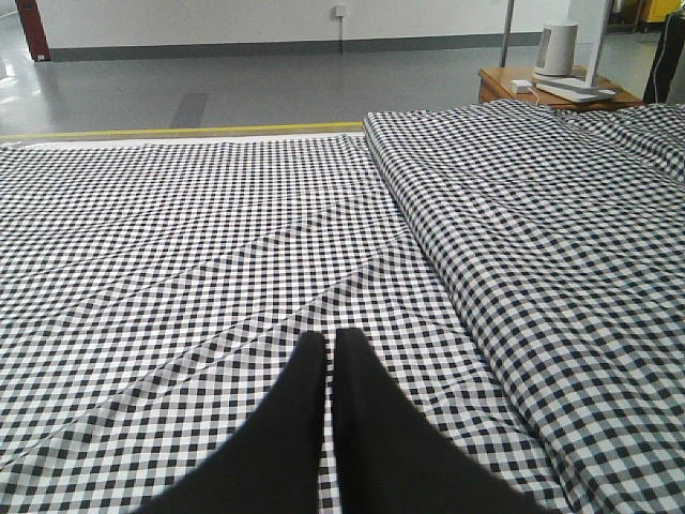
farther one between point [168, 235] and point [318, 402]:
Point [168, 235]
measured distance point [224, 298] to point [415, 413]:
31.2 inches
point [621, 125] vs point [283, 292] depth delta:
19.5 inches
